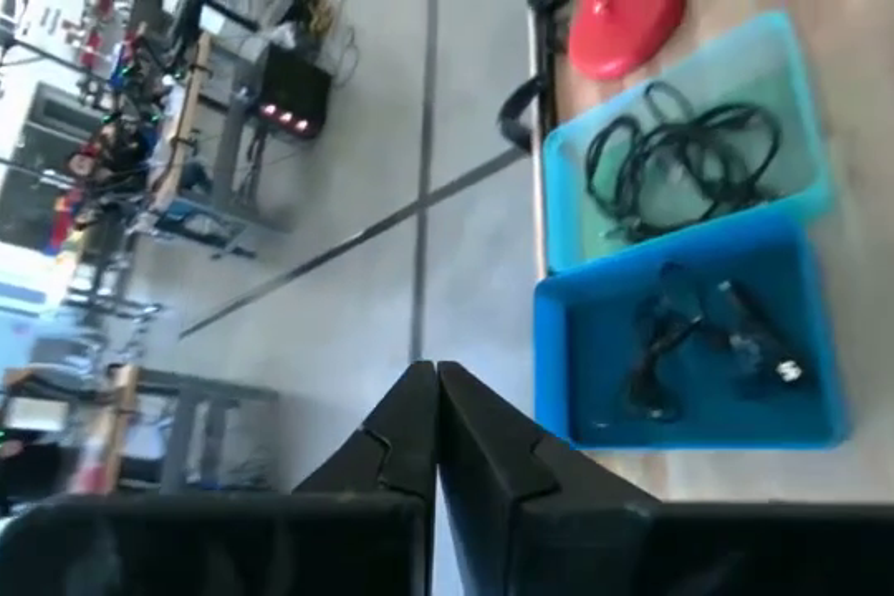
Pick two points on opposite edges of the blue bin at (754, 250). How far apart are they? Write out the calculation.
Real size ≈ 20.0 cm
Edge pixels: (690, 229), (690, 447)
Size in pixels = 447 − 229 = 218 px
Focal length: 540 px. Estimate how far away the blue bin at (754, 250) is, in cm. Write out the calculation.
Distance from the camera = focal length × real size / size in pixels = 540 × 20.0 / 218 = 49.5 cm
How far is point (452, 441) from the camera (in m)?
0.085
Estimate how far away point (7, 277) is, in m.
4.135
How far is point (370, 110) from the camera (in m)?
3.321
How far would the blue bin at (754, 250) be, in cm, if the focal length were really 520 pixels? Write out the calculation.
Distance from the camera = focal length × real size / size in pixels = 520 × 20.0 / 218 = 47.7 cm
